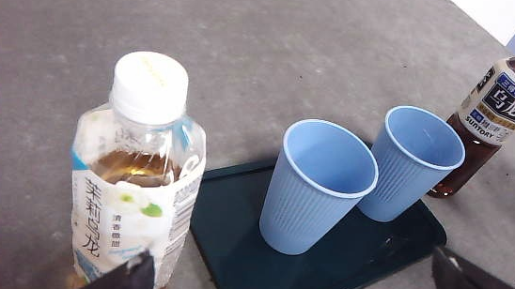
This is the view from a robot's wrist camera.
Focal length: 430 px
Prompt: Is it a move to the right to line the TCP up with the dark tray at (267, 287)? Answer yes or no.
Response: no

Prompt: Along the gripper's pointing direction, how far is the fingertip plane from the dark tray at (267, 287) (centimetres)?
Response: 20.1 centimetres

Prompt: Does the hand's line of travel pass the blue cup at (326, 168) at a distance of 3 centimetres or less? Answer yes or no.
Response: no

Prompt: How deep is the blue cup at (326, 168) relative to the fingertips, in the gripper's pointing direction (centimetres)?
Response: 26.0 centimetres

